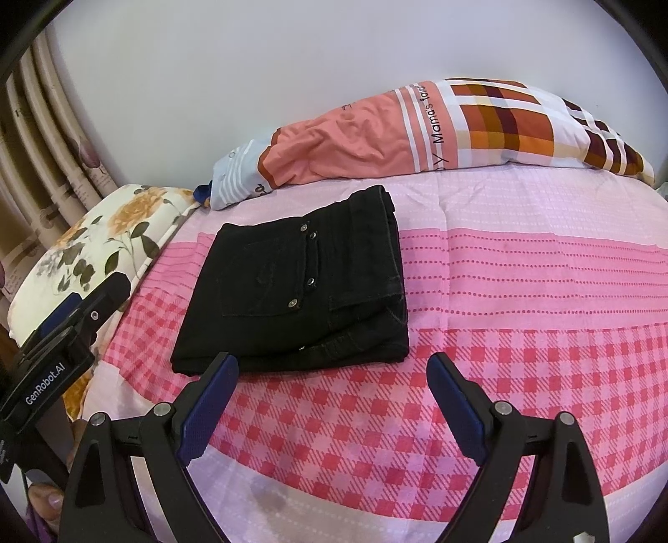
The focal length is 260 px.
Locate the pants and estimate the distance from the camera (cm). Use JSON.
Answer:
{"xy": [301, 284], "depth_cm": 24.9}

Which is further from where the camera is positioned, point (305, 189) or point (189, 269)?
point (305, 189)

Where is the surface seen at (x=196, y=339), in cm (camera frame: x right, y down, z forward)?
(-15.1, 6.2, 25.4)

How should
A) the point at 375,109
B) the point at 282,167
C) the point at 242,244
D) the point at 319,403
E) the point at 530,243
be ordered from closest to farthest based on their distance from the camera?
the point at 319,403 < the point at 530,243 < the point at 242,244 < the point at 375,109 < the point at 282,167

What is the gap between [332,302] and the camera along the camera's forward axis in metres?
0.206

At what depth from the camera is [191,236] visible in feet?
1.594

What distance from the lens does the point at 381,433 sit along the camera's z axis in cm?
17.4

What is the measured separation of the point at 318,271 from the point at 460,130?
12.28 inches

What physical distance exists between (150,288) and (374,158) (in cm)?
48.5

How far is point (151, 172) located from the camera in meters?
0.677

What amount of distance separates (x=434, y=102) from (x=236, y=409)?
50.3 cm

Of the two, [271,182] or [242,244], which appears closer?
[242,244]

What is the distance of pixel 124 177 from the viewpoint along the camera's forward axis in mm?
699

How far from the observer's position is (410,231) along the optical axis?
1.000 ft

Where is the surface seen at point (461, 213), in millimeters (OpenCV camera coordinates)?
(170, -92, 298)

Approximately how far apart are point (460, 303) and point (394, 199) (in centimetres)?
19.4

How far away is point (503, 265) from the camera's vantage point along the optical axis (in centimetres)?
23.1

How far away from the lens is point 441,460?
14.4cm
